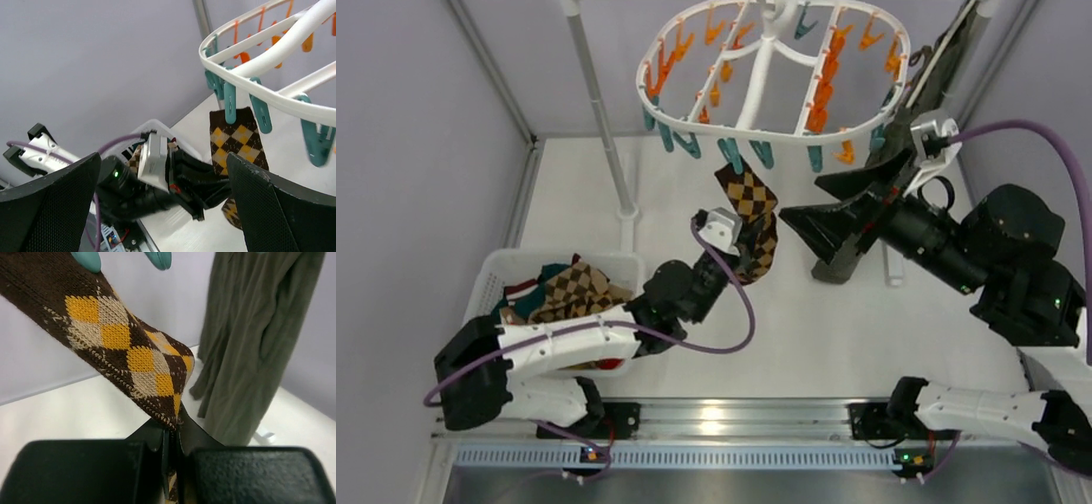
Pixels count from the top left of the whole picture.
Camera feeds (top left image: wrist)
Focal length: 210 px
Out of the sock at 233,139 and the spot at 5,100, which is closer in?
sock at 233,139
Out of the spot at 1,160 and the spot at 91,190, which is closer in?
spot at 91,190
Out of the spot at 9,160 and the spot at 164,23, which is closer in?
spot at 9,160
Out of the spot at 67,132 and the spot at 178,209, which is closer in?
spot at 178,209
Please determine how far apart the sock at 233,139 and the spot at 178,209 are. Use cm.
44.1
